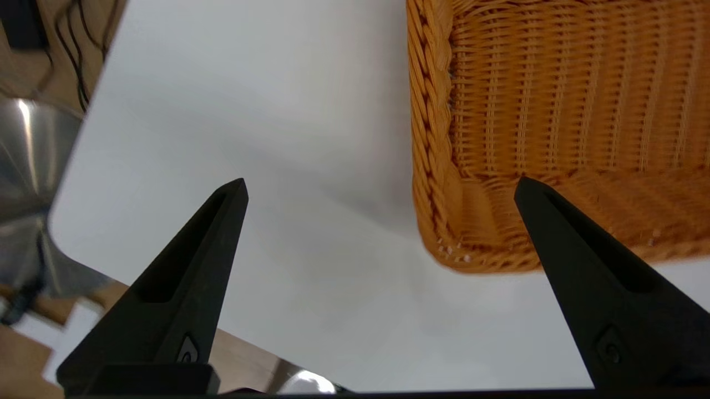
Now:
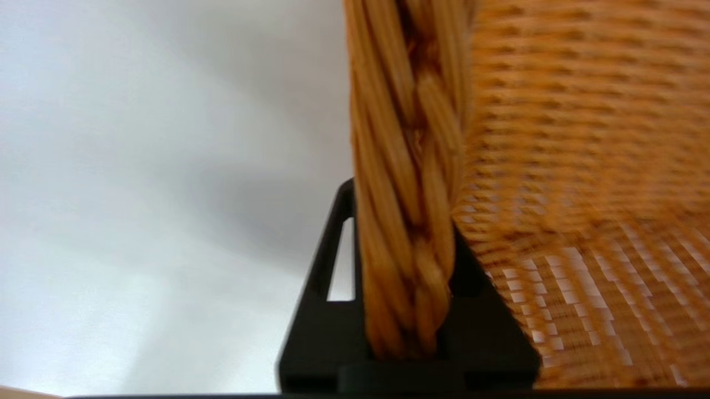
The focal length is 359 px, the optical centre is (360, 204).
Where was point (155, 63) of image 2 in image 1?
[335, 100]
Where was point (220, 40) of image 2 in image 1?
[367, 88]
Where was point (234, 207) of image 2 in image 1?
[363, 183]
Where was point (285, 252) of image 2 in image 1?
[391, 217]
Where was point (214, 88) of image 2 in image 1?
[361, 112]
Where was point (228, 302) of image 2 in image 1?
[351, 257]
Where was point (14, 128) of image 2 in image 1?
[262, 135]
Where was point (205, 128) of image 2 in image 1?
[354, 134]
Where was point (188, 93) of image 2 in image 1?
[348, 115]
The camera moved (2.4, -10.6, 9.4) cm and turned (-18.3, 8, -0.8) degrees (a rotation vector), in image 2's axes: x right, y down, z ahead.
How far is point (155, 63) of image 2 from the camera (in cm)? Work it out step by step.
Same point in image 1: (335, 100)
Lens distortion: small
Corrected for the turn = (335, 100) rotated by (18.3, -8, 0.8) degrees = (277, -48)
Disparity in x = 277 − 155 = 122 px
Pixels from centre = 277 − 360 = -83 px
Depth = (focal length × move right − pixels from centre × move ahead) / disparity = (359 × 2.4 − (-83) × 9.4) / 122 = (861.6 − (-780.2)) / 122 = 1641.8 / 122 = 13.5 cm
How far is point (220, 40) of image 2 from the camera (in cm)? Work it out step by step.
Same point in image 1: (367, 88)
Lens distortion: small
Corrected for the turn = (367, 88) rotated by (18.3, -8, 0.8) degrees = (316, -61)
Disparity in y = -61 − 40 = -101 px
Pixels from centre = -61 − 204 = -265 px
Depth = (focal length × move down − pixels from centre × move ahead) / disparity = (359 × (-10.6) − (-265) × 9.4) / (-101) = (-3805.4 − (-2491)) / (-101) = -1314.4 / (-101) = 13.0 cm
